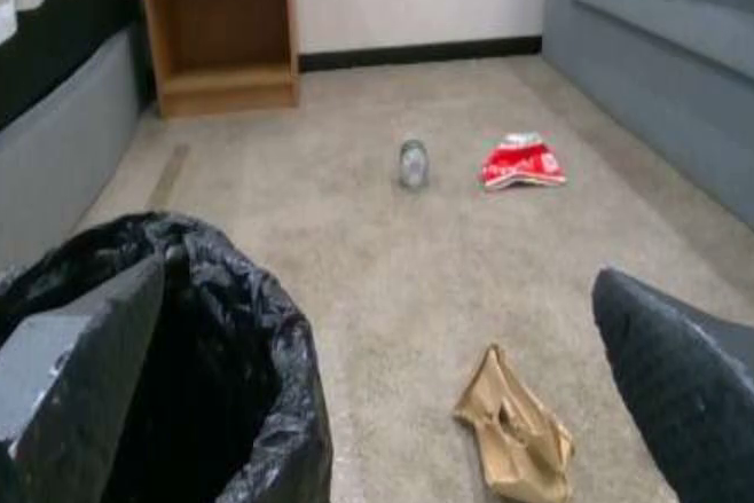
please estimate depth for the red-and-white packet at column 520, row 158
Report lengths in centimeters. 116.5 centimeters
